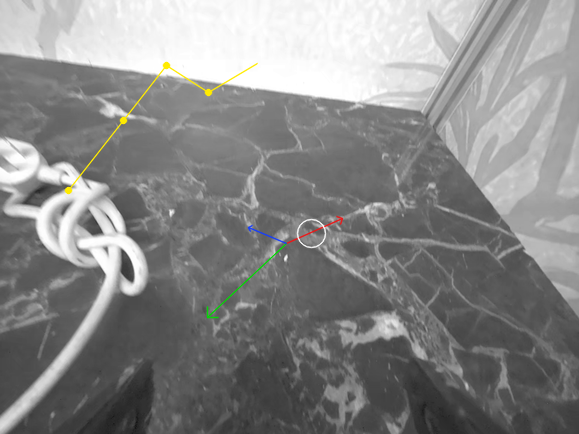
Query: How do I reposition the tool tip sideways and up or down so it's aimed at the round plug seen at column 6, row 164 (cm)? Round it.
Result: Left: 19cm; up: 4cm.
